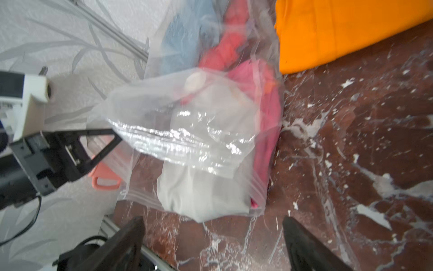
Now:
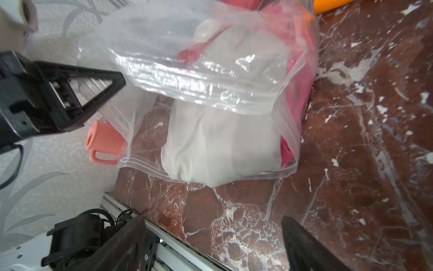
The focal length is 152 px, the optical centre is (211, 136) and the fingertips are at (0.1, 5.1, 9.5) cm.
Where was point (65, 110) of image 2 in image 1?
[76, 167]
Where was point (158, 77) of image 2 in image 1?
[150, 144]
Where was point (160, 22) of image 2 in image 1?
[151, 98]
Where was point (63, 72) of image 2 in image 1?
[76, 135]
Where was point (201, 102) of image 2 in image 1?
[184, 163]
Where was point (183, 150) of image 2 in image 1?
[175, 186]
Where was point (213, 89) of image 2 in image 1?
[192, 155]
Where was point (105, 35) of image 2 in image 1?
[111, 110]
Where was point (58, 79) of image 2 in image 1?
[71, 142]
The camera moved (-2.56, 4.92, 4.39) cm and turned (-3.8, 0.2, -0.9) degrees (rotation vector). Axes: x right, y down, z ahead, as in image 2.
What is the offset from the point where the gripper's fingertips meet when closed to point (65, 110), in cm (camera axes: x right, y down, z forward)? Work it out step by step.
Match in image 1: (76, 167)
Lens distortion: small, but non-square pixels can throw off triangulation
Depth ≈ 16.4 cm
Right of the camera ≈ -15.7 cm
Down from the camera ≈ -2.6 cm
Offset = (right, down, depth) - fingertips = (-15.7, -2.6, 16.4) - (0.1, 5.1, 9.5) = (-15.8, -7.7, 6.9) cm
Would closing now pinch that exact spot? no
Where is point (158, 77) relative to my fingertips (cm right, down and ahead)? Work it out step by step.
Match in image 1: (150, 144)
Lens distortion: small, but non-square pixels can throw off triangulation
Depth ≈ 15.1 cm
Right of the camera ≈ -5.2 cm
Down from the camera ≈ -5.4 cm
Offset = (right, down, depth) - fingertips = (-5.2, -5.4, 15.1) - (0.1, 5.1, 9.5) = (-5.3, -10.5, 5.6) cm
Would closing now pinch that exact spot? no
